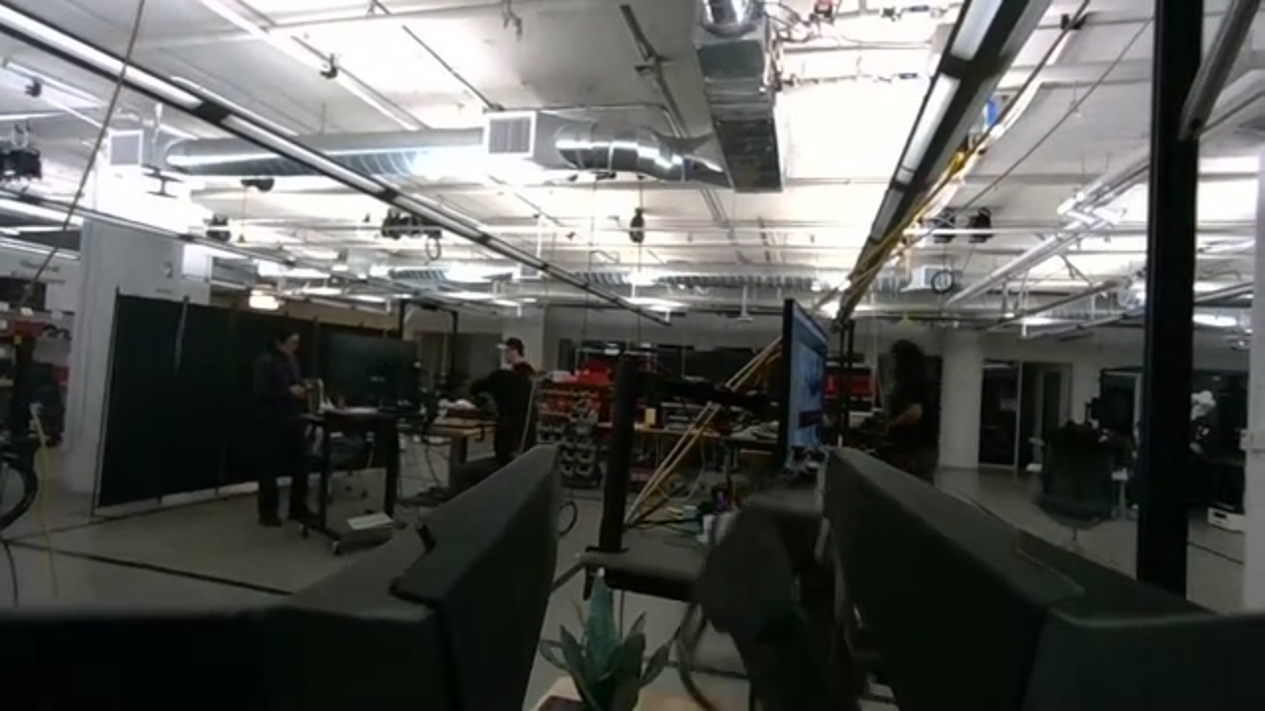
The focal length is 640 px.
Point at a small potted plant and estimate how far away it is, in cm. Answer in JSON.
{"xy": [603, 660], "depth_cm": 75.9}
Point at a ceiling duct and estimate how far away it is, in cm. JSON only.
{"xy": [736, 30], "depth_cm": 251.7}
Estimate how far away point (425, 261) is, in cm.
547.0
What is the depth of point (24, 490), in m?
2.33
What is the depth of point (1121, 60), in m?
2.88
